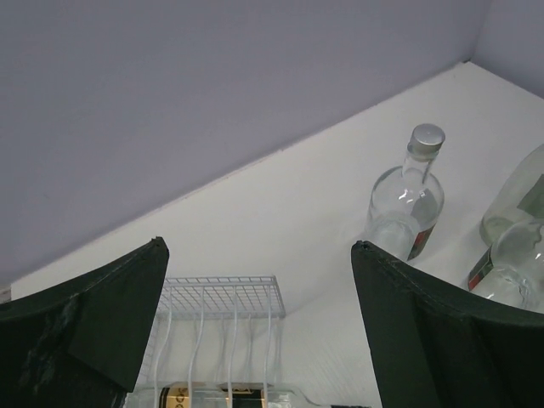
the camera and the surface at x=230, y=319 less than 75cm apart? Yes or no? -> Yes.
Of the surface at x=35, y=59 and the surface at x=320, y=275, is the latter farther from the camera? Yes or no? -> Yes.
Compared to the surface at x=416, y=145, how much farther from the lens is the surface at x=345, y=48? -> By about 26cm.
How far away does the surface at x=523, y=303 sit from the point where this was shot? -> 39cm or so.
Guess how far the surface at x=167, y=296 is from the lens. -> Around 53cm.
